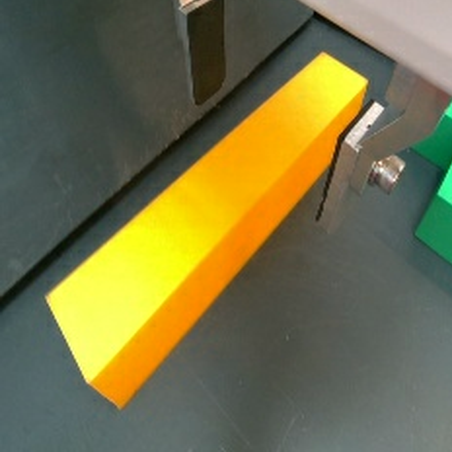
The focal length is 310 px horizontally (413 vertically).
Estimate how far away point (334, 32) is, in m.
0.298
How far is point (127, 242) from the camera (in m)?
0.140
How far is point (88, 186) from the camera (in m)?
0.181
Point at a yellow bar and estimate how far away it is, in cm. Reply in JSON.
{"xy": [127, 306], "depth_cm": 12.5}
